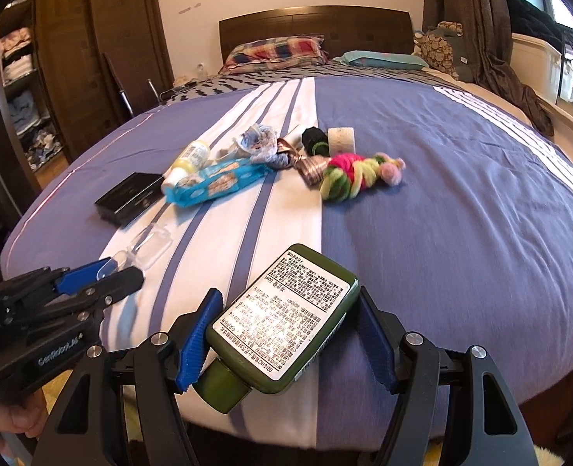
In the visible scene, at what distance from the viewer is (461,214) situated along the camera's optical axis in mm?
147

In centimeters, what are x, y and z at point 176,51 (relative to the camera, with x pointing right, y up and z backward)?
(-97.0, 161.1, -150.2)

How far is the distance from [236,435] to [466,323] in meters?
0.134

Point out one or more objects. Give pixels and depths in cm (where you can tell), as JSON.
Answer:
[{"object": "clear box", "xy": [151, 246]}, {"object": "flat dark green bottle", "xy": [285, 316], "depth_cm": 8.8}]

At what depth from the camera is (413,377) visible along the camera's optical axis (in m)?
0.055

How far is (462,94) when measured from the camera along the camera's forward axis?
617mm

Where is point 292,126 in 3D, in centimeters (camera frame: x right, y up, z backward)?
(0.9, 15.7, -32.9)

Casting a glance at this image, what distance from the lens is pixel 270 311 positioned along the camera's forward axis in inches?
3.54

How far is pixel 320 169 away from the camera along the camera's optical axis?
0.617ft

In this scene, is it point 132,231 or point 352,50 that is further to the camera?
point 352,50

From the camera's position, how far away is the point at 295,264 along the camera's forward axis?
0.104m

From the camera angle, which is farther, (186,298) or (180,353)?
(186,298)

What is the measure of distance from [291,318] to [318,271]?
24mm

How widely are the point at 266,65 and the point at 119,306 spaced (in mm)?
1526

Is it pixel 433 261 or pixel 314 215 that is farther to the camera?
pixel 314 215

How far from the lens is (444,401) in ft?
0.252

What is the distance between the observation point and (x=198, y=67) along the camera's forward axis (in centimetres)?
159.2

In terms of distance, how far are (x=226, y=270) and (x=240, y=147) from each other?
14.6 centimetres
